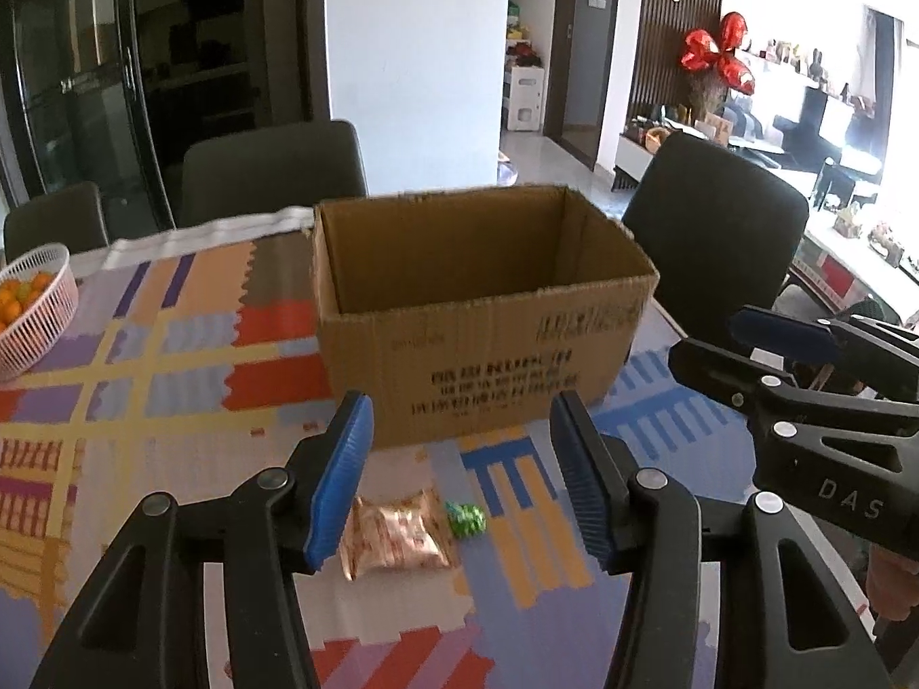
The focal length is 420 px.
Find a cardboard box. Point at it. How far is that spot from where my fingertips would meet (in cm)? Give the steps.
Where the fingertips would meet: at (460, 402), depth ≈ 13.1 cm
Cardboard box: at (460, 308), depth ≈ 23.6 cm
Ahead = object depth - fingertip depth = 23.6 - 13.1 = 10.5 cm
Right of the fingertips ≈ 0.0 cm
Down from the fingertips ≈ -2.7 cm
Distance = sqrt(ahead^2 + right^2 + down^2) = sqrt(10.5^2 + 0.0^2 + (-2.7)^2) = 10.8 cm
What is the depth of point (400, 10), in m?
1.09
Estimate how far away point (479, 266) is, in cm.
40.3
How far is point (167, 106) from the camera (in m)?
2.44
